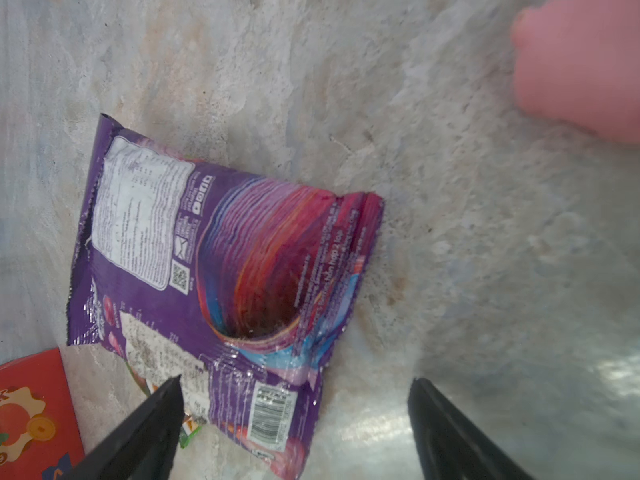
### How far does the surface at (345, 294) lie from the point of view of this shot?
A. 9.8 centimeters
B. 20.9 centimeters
A

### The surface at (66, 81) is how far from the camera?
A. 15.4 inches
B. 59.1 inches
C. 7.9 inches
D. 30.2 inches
C

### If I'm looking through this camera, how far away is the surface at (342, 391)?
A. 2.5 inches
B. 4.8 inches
B

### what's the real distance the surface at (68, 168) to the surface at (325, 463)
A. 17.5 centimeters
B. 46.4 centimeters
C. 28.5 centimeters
C

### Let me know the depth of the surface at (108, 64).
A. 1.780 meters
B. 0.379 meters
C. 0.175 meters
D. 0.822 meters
C

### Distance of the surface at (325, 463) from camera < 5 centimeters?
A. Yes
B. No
B

